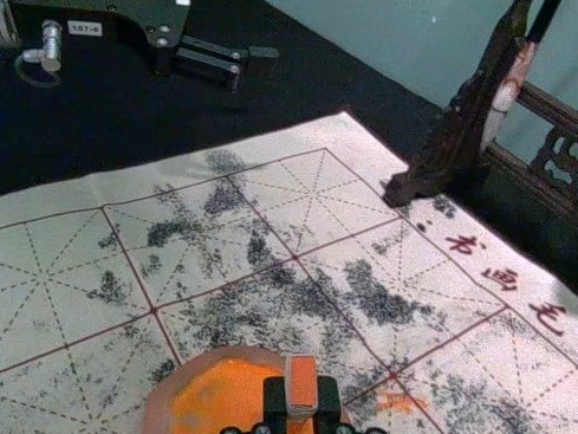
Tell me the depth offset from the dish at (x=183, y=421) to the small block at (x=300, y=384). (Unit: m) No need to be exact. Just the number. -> -0.06
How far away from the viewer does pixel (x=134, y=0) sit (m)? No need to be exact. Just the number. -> 0.27
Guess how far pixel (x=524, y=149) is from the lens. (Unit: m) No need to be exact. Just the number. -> 0.41
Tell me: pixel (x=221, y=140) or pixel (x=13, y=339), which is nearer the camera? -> pixel (x=13, y=339)
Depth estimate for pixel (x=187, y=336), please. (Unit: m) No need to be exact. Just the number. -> 0.26
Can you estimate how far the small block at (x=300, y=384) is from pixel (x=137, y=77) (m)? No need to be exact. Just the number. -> 0.41
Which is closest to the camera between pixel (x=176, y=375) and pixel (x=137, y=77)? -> pixel (x=176, y=375)
